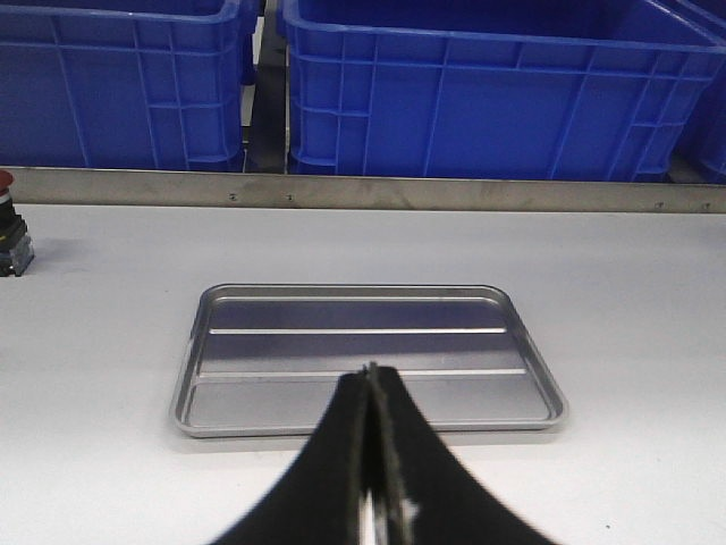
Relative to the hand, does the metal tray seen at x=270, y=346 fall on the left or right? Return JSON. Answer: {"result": "left"}
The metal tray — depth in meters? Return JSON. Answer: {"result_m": 0.388}
